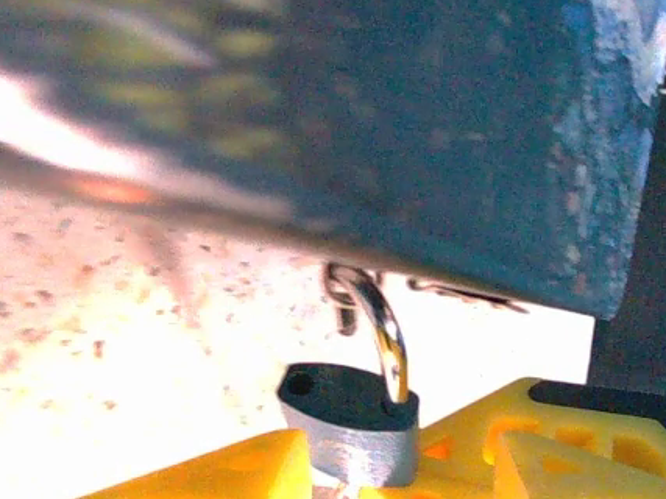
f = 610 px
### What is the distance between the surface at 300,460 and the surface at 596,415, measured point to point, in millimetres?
68 millimetres.

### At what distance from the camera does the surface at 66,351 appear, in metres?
0.108 metres.

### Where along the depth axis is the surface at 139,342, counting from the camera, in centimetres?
12.1 centimetres.

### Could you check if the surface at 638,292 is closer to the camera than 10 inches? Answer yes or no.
No.

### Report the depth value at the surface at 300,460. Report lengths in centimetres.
8.6 centimetres.

